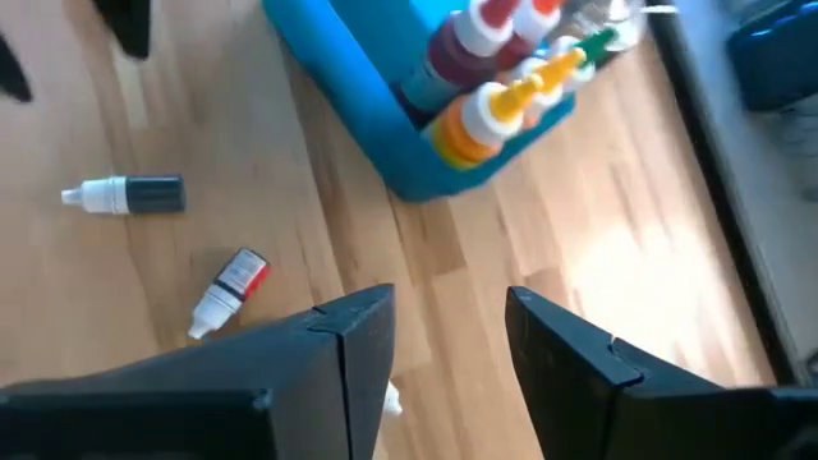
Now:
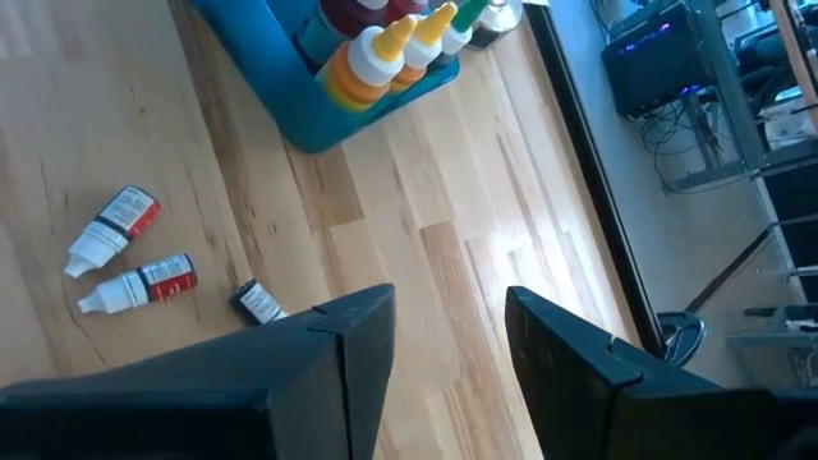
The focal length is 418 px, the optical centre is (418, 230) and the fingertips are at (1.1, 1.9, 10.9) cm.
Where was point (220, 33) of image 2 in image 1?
[326, 90]
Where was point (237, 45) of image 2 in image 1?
[342, 102]
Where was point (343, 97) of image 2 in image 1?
[452, 155]
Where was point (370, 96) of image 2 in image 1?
[481, 155]
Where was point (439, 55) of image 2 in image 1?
[558, 100]
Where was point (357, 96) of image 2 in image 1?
[468, 155]
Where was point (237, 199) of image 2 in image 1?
[341, 253]
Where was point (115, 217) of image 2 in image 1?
[231, 281]
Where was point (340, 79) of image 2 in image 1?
[451, 140]
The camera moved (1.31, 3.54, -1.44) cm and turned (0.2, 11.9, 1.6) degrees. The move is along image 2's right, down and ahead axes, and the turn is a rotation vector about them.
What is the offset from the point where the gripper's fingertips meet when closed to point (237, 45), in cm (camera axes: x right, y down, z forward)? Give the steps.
Match in image 1: (342, 102)
Lens distortion: small
With the camera's turn undone = (342, 102) rotated by (-0.2, -11.9, -1.6) degrees = (244, 99)
Shift in y = 99 - 45 = 54 px
Pixels from centre = 99 - 230 = -131 px
Depth = (focal length * move down - pixels from centre * move ahead) / shift = (418 * 3.54 - (-131) * (-1.44)) / 54 = (1479.72 - 188.64) / 54 = 1291.08 / 54 = 23.9 cm
Right of the camera ≈ -10.5 cm
Down from the camera ≈ -10.7 cm
From the fingertips = (right, down, depth) - fingertips = (-10.5, -10.7, 23.9) - (1.1, 1.9, 10.9) = (-11.6, -12.6, 13.0) cm
Between the fingers? no
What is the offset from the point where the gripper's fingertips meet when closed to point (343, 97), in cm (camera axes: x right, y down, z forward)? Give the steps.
Match in image 1: (452, 155)
Lens distortion: small
With the camera's turn undone = (452, 155) rotated by (-0.2, -11.9, -1.6) degrees = (363, 156)
Shift in y = 156 - 97 = 59 px
Pixels from centre = 156 - 230 = -74 px
Depth = (focal length * move down - pixels from centre * move ahead) / shift = (418 * 3.54 - (-74) * (-1.44)) / 59 = (1479.72 - 106.56) / 59 = 1373.16 / 59 = 23.3 cm
Right of the camera = (x - centre x) * depth / focal length = (343 - 418) * 23.3 / 418 = -4.2 cm
Down from the camera = (y - centre y) * depth / focal length = (97 - 230) * 23.3 / 418 = -7.4 cm
From the fingertips = (right, down, depth) - fingertips = (-4.2, -7.4, 23.3) - (1.1, 1.9, 10.9) = (-5.3, -9.3, 12.4) cm
Between the fingers? no
